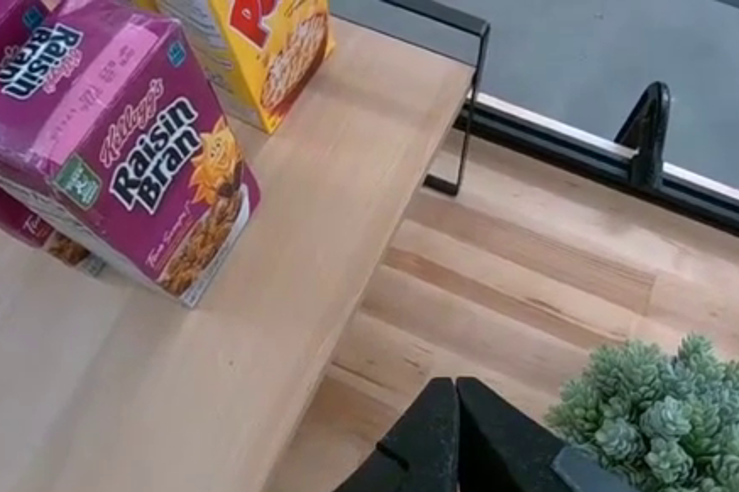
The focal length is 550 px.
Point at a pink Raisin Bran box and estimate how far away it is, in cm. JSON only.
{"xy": [95, 132], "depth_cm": 17.3}
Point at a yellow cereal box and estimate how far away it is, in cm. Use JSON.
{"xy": [259, 39], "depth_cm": 25.9}
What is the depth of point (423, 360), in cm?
42.3
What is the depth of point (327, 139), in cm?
30.9
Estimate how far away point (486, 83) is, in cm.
149.0
